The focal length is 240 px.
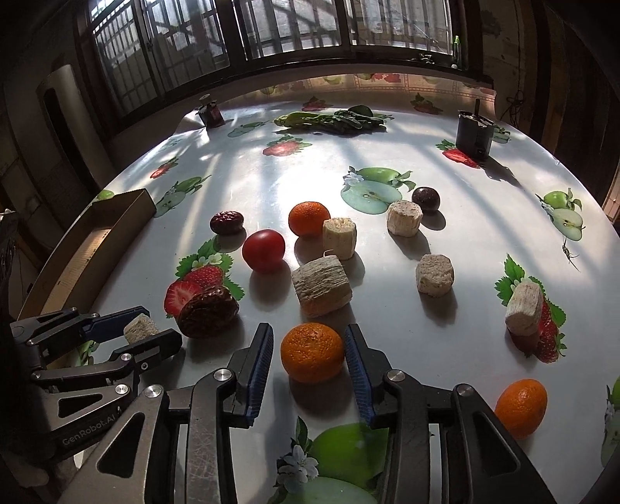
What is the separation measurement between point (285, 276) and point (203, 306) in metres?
0.062

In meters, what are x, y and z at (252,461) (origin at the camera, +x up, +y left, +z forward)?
(-0.104, 0.029, 0.094)

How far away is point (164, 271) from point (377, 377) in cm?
20.2

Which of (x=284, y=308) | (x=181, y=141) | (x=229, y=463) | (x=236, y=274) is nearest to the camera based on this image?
(x=229, y=463)

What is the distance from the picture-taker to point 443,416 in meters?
0.062

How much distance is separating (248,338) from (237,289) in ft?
0.136

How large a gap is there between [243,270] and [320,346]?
0.098 metres

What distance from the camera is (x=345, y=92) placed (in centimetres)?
46.0

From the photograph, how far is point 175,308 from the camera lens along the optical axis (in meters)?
0.167

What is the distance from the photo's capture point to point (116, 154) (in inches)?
52.93

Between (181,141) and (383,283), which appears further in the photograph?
(181,141)

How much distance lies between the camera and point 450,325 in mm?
126

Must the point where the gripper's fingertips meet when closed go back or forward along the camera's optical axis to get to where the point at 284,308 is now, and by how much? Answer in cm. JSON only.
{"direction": "forward", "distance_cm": 2.5}

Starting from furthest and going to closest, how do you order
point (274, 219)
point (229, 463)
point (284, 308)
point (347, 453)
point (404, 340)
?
point (274, 219), point (284, 308), point (404, 340), point (347, 453), point (229, 463)

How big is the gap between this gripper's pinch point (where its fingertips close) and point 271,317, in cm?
3.3

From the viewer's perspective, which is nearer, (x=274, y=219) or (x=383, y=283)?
(x=383, y=283)

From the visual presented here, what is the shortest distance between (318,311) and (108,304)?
0.712ft

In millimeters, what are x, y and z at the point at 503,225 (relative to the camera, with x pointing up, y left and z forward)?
(41, -190, 168)

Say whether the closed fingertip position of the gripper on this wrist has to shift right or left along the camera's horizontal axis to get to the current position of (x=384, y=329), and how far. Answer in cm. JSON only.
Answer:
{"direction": "right", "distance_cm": 4.6}

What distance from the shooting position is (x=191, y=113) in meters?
0.561

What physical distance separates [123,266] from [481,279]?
13.69 inches

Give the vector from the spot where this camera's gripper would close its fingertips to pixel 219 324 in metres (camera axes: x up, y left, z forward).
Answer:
(0.001, 0.055, 0.009)

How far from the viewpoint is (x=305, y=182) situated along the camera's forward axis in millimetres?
246

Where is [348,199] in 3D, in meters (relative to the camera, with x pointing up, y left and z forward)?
(0.065, -0.040, 0.217)

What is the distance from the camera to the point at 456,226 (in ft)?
0.580

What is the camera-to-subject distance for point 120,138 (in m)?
1.234

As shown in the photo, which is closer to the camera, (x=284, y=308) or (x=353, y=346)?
(x=353, y=346)
